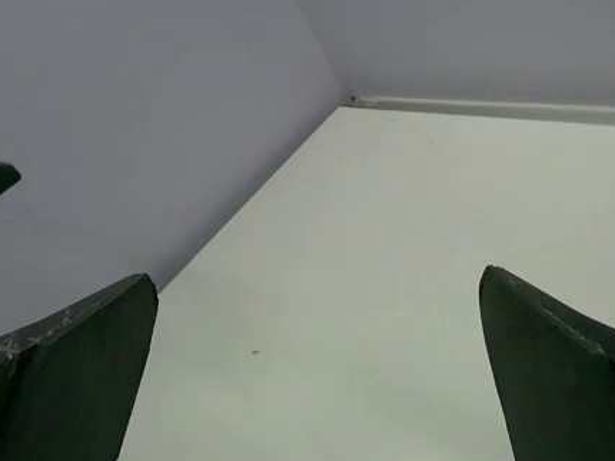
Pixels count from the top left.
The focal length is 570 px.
### The point at x=614, y=246 or the point at x=136, y=25: which one is farther away from the camera? Answer in a sentence.
That would be the point at x=136, y=25.

### Give me the range from the camera to the point at x=461, y=272. Use mm. No need to be exact. Tell me briefly.
Close to 635 millimetres.

### What distance separates the point at x=529, y=315 from the camera, in mm? No need to be exact. Tell me briefly.
Estimated at 109 millimetres.

